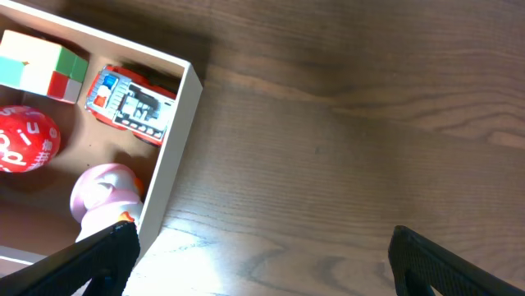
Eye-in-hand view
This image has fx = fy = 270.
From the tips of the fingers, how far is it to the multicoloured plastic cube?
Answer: 10.7 in
